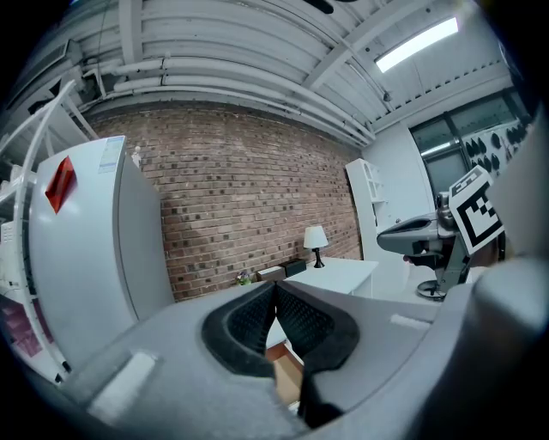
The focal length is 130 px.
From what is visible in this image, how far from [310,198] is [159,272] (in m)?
1.463

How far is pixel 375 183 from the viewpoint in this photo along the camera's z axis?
182.1 centimetres

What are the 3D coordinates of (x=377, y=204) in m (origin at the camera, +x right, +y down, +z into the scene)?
(1.969, -0.268, 2.069)

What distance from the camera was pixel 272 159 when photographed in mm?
1255

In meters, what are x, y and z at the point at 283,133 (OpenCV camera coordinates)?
(0.118, -1.023, 1.391)

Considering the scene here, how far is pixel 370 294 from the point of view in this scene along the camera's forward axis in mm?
868

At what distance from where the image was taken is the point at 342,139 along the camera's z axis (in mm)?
2115

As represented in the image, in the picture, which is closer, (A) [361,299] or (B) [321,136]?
(A) [361,299]

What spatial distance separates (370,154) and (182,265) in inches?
145.12

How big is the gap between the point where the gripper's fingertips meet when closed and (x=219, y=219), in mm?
941

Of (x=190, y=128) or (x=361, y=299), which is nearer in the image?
(x=361, y=299)

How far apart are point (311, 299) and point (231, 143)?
1.320 m

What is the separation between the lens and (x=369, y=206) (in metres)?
1.612

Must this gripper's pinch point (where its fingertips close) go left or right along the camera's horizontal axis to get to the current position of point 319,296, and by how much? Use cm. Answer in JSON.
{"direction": "right", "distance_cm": 2.2}

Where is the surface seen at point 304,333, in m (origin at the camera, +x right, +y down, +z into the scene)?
(0.021, 0.076, 0.068)

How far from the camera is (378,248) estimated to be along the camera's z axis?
1540 mm

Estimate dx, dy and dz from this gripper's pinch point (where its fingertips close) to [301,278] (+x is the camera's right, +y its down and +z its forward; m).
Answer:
(0.206, 0.407, 0.827)

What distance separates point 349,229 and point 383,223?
992mm

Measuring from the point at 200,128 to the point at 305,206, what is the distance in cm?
129.7

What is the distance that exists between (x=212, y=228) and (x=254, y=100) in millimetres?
1376

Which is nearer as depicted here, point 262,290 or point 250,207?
point 262,290

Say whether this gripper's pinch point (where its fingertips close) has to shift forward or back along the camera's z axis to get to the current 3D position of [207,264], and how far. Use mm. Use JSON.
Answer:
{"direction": "forward", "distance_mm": 750}

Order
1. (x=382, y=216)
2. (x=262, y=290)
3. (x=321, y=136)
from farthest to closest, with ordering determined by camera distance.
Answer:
(x=382, y=216)
(x=321, y=136)
(x=262, y=290)

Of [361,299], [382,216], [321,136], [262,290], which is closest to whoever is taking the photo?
[361,299]

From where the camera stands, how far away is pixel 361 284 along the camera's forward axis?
2.759 ft

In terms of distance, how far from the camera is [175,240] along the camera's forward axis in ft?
2.565

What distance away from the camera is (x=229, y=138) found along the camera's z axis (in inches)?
42.09
